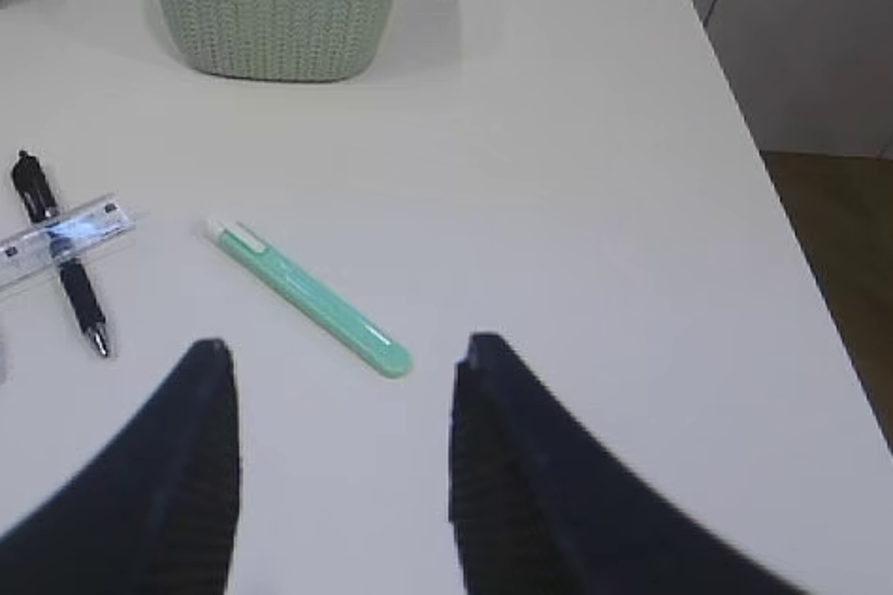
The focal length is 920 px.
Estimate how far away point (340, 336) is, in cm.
43.5
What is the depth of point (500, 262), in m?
0.481
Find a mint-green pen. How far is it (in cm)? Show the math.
Location: (240, 241)
Edges: (214, 221), (407, 372)
Size in the image = sqrt((407 - 214)^2 + (372 - 221)^2) = 245 px
Actual size: about 12.6 cm
Depth = focal length * actual size / size in the image = 920 * 12.6 / 245 = 47.3 cm
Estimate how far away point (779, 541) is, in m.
0.381
